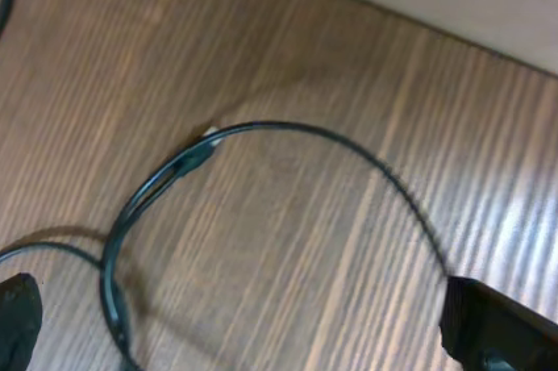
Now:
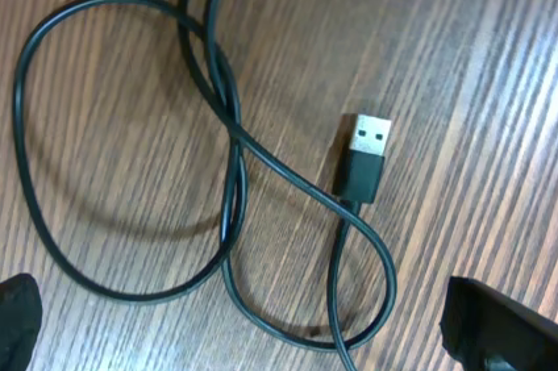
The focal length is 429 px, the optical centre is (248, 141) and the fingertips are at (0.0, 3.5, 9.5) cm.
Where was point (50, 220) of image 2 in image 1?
out of view
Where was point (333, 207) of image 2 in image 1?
out of view
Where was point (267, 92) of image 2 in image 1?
[171, 316]
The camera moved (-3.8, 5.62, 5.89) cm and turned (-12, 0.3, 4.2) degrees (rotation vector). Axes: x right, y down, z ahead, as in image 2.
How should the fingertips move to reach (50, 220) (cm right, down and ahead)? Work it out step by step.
Match in image 1: out of view, so can't triangulate
Estimated depth ≈ 15.0 cm
Right of the camera = (x − centre x) × depth / focal length = (50 − 248) × 15.0 / 429 = -6.9 cm
Down from the camera = (y − centre y) × depth / focal length = (220 − 141) × 15.0 / 429 = 2.8 cm
From the fingertips = (right, down, depth) − fingertips = (-6.9, 2.8, 15.0) − (0.0, 3.5, 9.5) = (-6.9, -0.7, 5.5) cm
If I closed now, would that point be between the fingertips? no
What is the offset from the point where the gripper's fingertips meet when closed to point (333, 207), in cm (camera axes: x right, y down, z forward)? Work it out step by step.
Match in image 1: out of view, so can't triangulate
Estimated depth ≈ 13.8 cm
Right of the camera = (x − centre x) × depth / focal length = (333 − 248) × 13.8 / 429 = 2.7 cm
Down from the camera = (y − centre y) × depth / focal length = (207 − 141) × 13.8 / 429 = 2.1 cm
From the fingertips = (right, down, depth) − fingertips = (2.7, 2.1, 13.8) − (0.0, 3.5, 9.5) = (2.7, -1.4, 4.3) cm
If I closed now, would that point be between the fingertips? no
